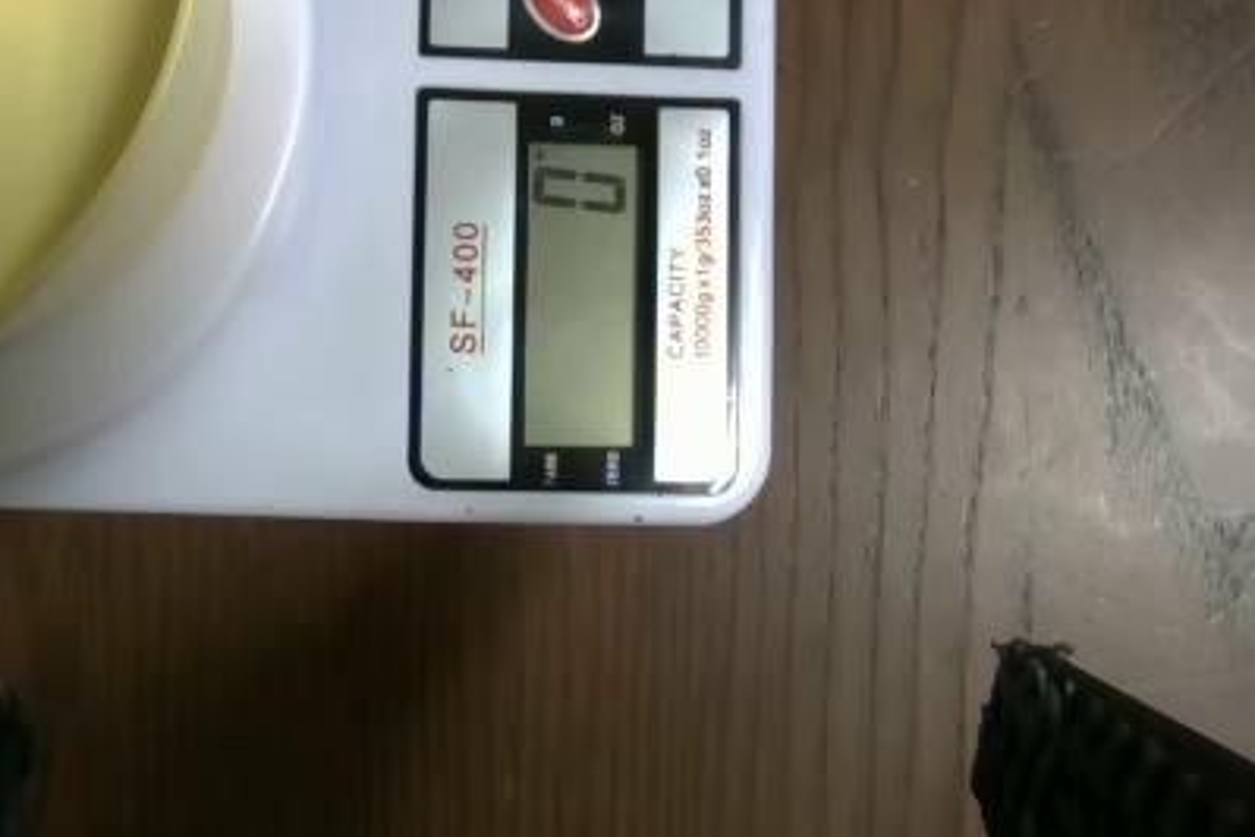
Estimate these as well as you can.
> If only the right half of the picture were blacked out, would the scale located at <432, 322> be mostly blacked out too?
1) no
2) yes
1
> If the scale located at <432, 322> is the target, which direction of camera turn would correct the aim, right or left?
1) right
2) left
2
